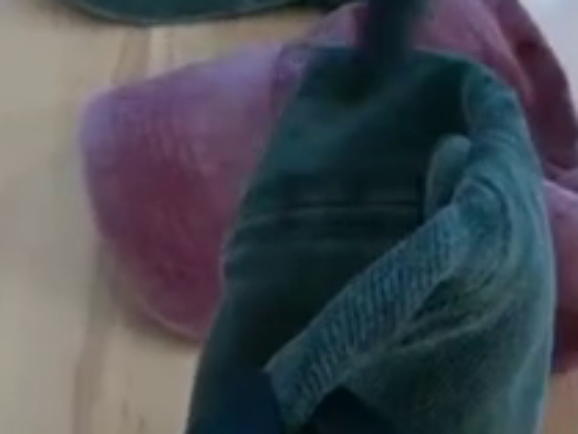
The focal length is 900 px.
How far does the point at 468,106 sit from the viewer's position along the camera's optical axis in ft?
0.445

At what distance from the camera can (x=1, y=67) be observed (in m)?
0.415

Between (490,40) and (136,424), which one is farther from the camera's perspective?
(490,40)

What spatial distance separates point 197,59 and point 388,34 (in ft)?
0.936

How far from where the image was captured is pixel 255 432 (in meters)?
0.085

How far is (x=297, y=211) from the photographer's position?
14.1 cm

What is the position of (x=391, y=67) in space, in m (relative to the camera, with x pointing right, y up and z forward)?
(0.016, 0.023, 0.146)

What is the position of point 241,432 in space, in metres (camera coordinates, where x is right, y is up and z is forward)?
(-0.005, -0.021, 0.085)

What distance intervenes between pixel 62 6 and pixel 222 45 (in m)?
0.084

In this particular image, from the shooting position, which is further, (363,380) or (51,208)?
(51,208)

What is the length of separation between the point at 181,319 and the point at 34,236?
79mm

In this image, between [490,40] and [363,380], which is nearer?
[363,380]

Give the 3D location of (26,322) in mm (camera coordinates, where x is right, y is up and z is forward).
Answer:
(-102, -41, 338)

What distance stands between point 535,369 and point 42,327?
0.821 ft

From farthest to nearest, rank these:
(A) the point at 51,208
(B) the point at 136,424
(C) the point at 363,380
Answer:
(A) the point at 51,208
(B) the point at 136,424
(C) the point at 363,380

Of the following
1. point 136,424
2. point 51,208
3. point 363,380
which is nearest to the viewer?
point 363,380

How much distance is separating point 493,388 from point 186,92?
0.255 m

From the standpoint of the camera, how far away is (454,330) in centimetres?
11.1

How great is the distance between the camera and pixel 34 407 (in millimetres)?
318

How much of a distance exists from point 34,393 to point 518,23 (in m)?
0.251

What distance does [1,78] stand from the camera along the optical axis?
41.1cm

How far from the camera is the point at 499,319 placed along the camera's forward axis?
4.52 inches

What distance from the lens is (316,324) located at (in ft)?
0.342
